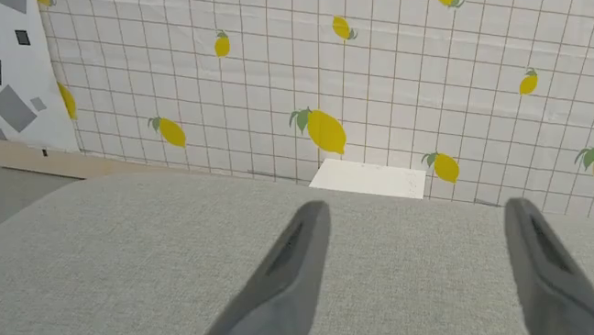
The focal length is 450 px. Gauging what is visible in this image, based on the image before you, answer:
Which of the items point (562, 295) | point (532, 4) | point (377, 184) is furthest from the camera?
point (377, 184)

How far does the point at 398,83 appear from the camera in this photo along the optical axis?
2.839 ft

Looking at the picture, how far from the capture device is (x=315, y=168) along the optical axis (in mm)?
1012

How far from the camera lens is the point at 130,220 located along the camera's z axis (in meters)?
0.42

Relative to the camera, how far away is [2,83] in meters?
1.15

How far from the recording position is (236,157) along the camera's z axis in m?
1.06

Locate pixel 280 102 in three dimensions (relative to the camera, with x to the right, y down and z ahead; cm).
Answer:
(-3.1, -13.5, 96.2)

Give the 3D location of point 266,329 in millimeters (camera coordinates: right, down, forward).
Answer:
(-5, 28, 80)

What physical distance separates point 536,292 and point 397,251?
0.870ft

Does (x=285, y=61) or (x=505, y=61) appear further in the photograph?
(x=285, y=61)

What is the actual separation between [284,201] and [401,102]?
0.52 meters

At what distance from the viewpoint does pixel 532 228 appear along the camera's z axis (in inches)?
3.80

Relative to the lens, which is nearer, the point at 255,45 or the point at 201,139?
the point at 255,45

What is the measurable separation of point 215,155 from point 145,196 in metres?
0.62

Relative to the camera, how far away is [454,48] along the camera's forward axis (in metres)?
0.80

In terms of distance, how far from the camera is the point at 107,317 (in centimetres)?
30.9

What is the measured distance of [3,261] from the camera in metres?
0.38

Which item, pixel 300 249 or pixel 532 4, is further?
pixel 532 4

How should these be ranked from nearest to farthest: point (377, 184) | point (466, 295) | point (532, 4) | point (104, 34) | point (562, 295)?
point (562, 295) < point (466, 295) < point (532, 4) < point (377, 184) < point (104, 34)

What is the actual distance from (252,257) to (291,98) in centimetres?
63.5

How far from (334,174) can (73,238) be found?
588 millimetres

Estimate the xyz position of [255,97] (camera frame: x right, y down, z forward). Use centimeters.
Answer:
(-8.2, -14.4, 97.4)

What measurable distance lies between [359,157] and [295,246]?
880 mm
